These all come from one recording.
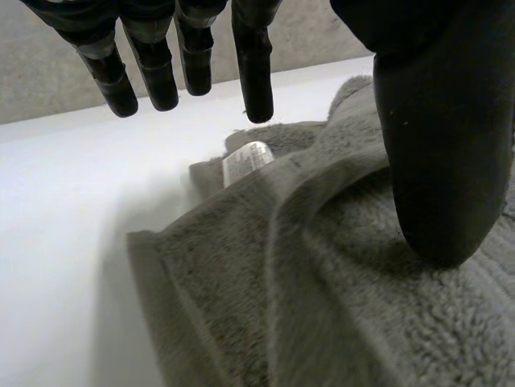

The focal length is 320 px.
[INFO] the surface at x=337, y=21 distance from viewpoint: 63cm.
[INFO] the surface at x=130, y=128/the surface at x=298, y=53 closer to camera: The surface at x=130, y=128.
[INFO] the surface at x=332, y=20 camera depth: 63cm.
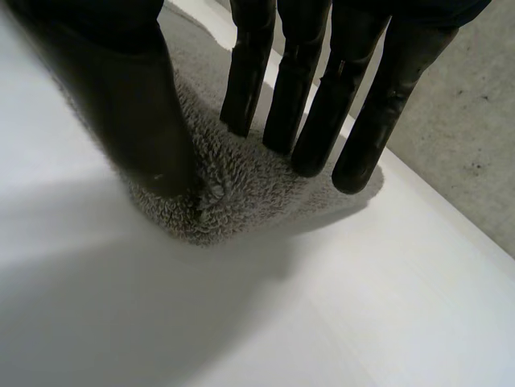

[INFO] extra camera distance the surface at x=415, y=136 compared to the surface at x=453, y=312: 27cm.
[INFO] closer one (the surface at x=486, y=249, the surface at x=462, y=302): The surface at x=462, y=302.
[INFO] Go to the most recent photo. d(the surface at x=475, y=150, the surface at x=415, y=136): 10cm.
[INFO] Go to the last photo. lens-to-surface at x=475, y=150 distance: 55cm.
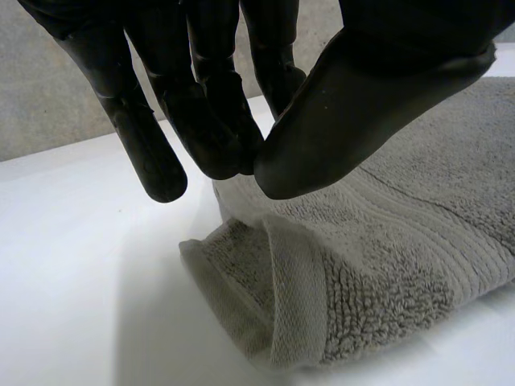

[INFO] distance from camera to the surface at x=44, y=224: 34cm.
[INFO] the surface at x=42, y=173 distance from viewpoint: 47cm.
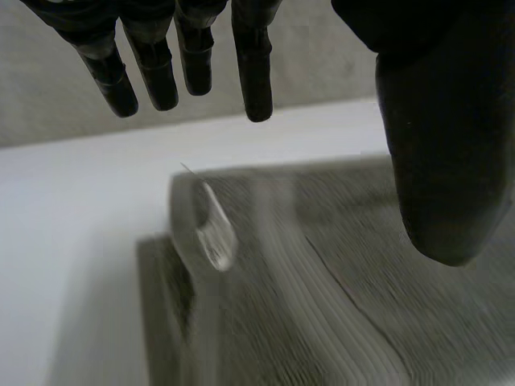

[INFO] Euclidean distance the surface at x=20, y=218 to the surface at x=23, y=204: 3cm.
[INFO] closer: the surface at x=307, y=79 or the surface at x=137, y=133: The surface at x=137, y=133.
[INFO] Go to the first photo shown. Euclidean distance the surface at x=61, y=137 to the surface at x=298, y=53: 46cm.
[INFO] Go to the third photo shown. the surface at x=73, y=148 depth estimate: 56cm.
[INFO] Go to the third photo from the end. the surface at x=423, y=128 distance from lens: 60cm.
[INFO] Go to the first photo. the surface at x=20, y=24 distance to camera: 48cm.
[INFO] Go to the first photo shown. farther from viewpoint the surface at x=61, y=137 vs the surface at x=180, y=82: The surface at x=180, y=82.
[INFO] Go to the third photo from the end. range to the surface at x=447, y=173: 58cm.
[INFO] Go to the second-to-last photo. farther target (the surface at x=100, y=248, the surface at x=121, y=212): The surface at x=121, y=212.
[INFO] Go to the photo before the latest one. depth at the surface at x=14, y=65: 53cm.
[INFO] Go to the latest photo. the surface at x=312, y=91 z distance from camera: 68cm.
